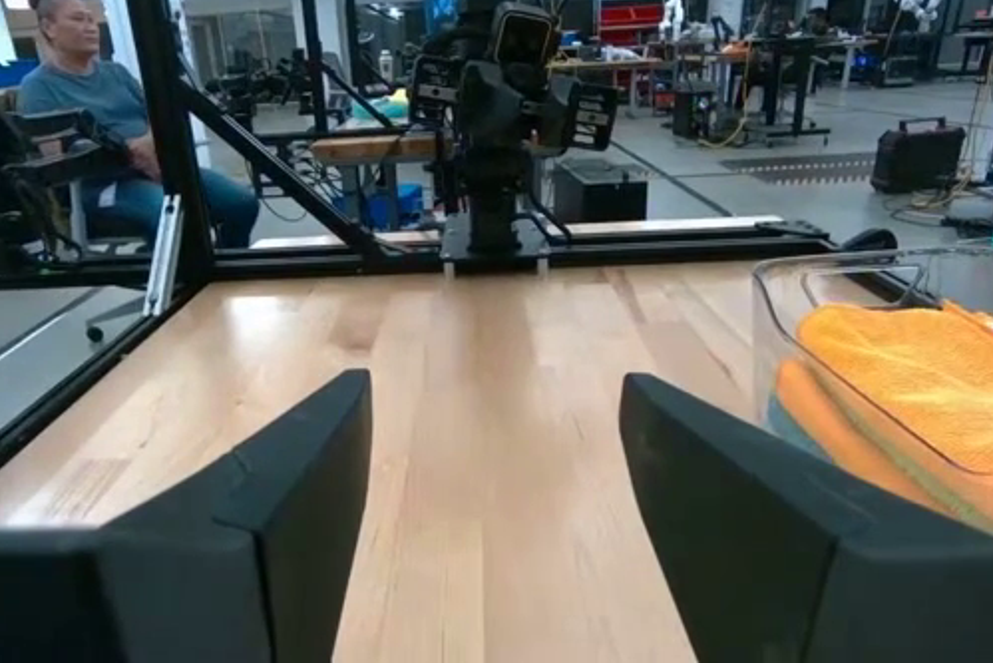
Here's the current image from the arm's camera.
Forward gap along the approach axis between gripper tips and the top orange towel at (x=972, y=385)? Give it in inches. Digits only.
6.7
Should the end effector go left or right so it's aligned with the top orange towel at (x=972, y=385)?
right
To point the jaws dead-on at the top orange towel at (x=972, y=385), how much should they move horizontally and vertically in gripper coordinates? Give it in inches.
right 9.4; down 3.3
